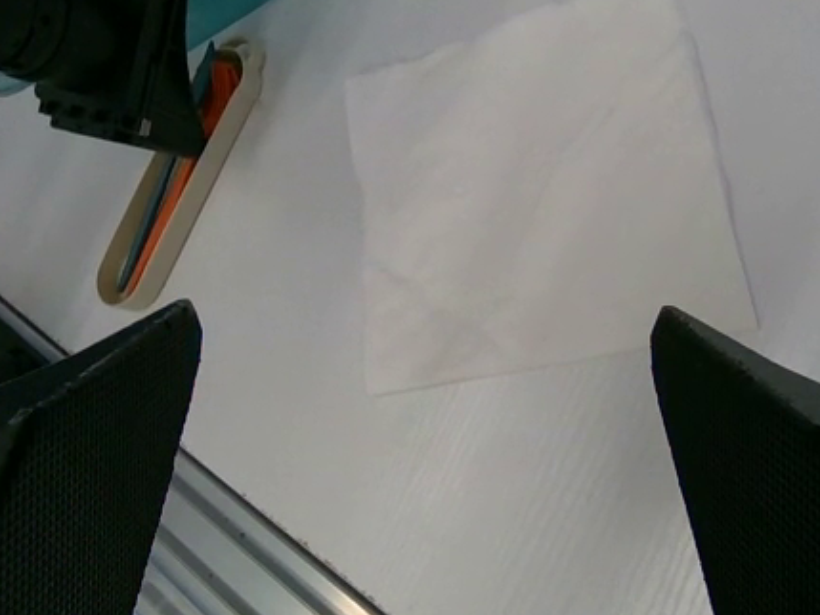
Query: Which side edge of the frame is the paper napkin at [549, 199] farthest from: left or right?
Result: left
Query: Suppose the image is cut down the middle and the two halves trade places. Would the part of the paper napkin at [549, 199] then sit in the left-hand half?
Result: yes
